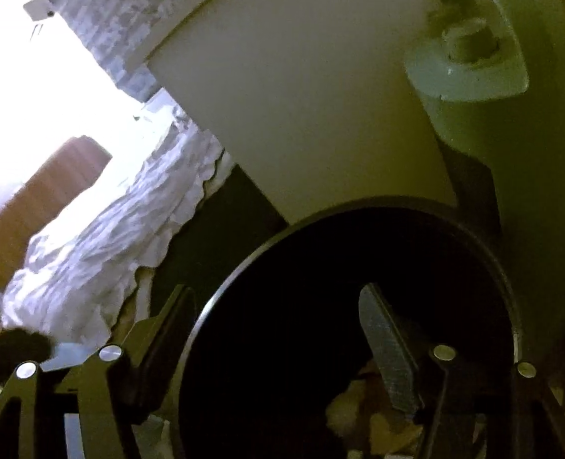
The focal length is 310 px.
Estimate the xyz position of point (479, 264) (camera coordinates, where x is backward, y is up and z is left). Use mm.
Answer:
(-168, -24, -126)

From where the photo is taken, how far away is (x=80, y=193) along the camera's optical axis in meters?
2.218

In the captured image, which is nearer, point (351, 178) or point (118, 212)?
point (351, 178)

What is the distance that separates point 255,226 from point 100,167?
225.5 cm

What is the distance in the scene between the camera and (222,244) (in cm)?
79.3

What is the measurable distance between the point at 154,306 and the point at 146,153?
1.452m

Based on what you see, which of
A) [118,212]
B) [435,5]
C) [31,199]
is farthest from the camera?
[31,199]

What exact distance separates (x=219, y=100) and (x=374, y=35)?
0.246m

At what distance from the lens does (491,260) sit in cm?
15.8

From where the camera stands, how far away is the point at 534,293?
8.24 inches

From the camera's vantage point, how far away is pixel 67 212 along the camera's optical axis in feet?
6.296

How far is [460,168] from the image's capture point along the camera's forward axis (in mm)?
206

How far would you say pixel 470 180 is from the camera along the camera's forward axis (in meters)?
0.202

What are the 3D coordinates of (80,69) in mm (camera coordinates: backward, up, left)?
(-1834, 1261, 1602)

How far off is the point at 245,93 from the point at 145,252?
44.6 centimetres

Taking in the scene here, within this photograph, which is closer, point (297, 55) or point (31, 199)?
point (297, 55)

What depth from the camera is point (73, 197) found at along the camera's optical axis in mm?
2183

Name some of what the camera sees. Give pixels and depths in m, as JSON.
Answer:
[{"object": "green jug", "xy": [471, 82], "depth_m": 0.147}]
